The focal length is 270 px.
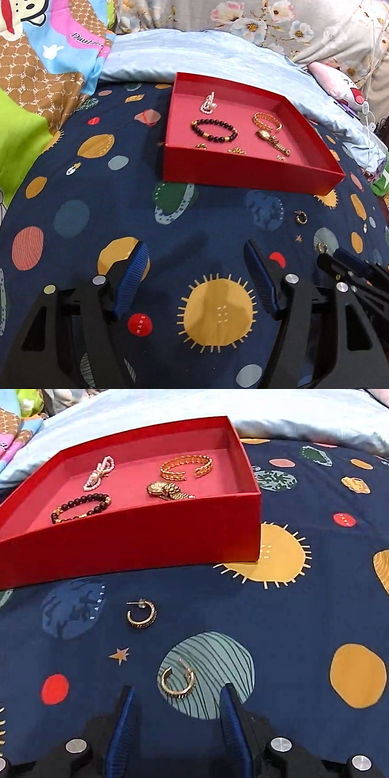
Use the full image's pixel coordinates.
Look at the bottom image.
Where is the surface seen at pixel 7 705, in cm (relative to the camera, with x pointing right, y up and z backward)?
(-11.6, -7.1, -12.8)

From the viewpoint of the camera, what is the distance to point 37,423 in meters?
0.630

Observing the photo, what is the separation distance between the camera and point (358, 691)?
0.111 metres

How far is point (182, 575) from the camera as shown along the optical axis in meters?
0.178

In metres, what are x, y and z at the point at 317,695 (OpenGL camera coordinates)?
(0.060, -0.051, -0.114)

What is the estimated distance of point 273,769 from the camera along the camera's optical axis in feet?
0.210

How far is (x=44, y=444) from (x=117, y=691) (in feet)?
1.774

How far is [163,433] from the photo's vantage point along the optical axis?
326 mm

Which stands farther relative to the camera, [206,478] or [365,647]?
[206,478]

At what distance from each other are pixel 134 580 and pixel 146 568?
0.012 meters

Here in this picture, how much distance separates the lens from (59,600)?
0.585 ft

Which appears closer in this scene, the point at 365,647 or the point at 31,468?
the point at 365,647

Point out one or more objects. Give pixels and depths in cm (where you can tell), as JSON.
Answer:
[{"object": "gold watch", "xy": [168, 490], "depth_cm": 24.8}, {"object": "red tray", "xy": [132, 540], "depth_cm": 16.6}, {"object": "dark bead bracelet", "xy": [82, 506]}, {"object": "gold bangle", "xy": [187, 466]}]

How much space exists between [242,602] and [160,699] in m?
0.071

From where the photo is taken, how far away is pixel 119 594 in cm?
17.4

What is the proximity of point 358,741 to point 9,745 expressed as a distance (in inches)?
7.32

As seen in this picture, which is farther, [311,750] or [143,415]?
[143,415]

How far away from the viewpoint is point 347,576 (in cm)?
16.2
